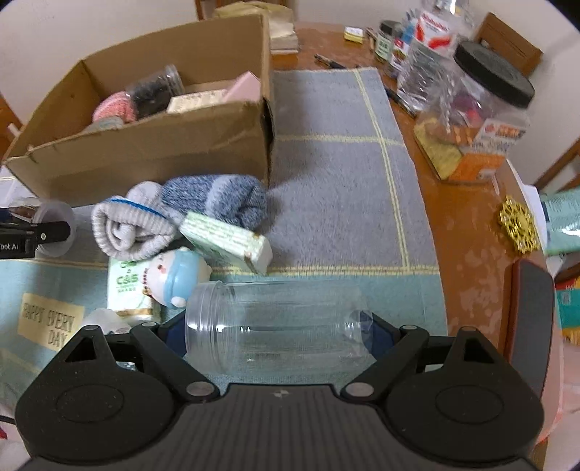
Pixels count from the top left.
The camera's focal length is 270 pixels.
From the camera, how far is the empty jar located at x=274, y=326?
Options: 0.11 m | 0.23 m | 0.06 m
0.11 m
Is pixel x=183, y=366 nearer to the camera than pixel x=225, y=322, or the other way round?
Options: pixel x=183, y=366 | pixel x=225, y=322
pixel x=183, y=366
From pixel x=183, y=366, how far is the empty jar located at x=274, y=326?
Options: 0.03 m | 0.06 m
0.06 m
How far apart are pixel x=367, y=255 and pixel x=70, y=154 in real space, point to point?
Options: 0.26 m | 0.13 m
0.26 m
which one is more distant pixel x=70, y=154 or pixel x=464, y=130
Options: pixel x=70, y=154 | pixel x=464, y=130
pixel x=464, y=130
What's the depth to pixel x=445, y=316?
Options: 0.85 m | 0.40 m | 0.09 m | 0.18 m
0.18 m
